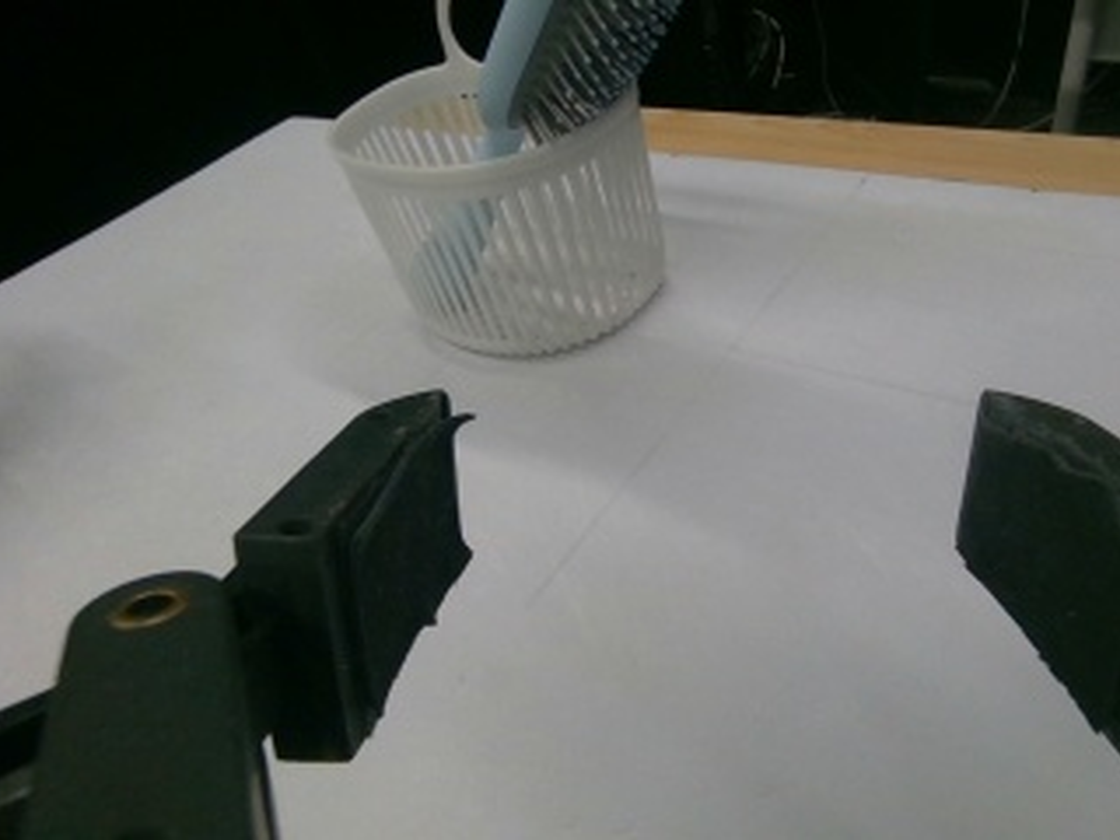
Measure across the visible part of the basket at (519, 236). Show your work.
Physical size ≈ 11.6 cm
Edges: (383, 241), (637, 108)
Size in the image = √((637 − 383)² + (241 − 108)²) = 287 px
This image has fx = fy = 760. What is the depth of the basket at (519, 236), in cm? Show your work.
Depth = focal length × physical size / size in the image = 760 × 11.6 / 287 = 30.7 cm
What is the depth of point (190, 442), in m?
0.336
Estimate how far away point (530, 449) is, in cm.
29.0
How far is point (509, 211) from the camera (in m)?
0.276
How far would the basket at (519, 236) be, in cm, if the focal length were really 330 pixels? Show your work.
Depth = focal length × physical size / size in the image = 330 × 11.6 / 287 = 13.3 cm
